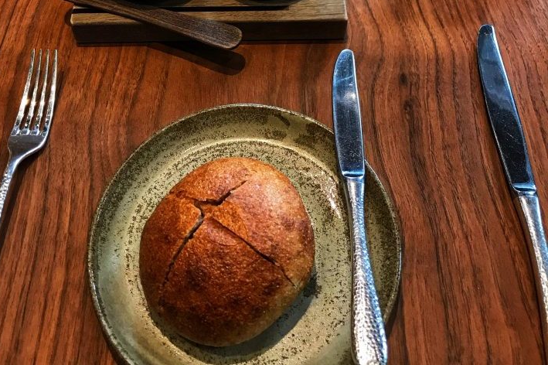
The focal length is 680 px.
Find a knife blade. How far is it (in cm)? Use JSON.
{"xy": [503, 113], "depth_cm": 45.6}
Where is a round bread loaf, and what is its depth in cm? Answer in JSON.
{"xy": [226, 252], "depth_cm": 37.4}
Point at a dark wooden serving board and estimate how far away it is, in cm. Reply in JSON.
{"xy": [235, 4], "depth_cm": 49.8}
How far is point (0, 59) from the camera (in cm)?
49.9
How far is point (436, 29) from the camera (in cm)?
50.5
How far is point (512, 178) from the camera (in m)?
0.431
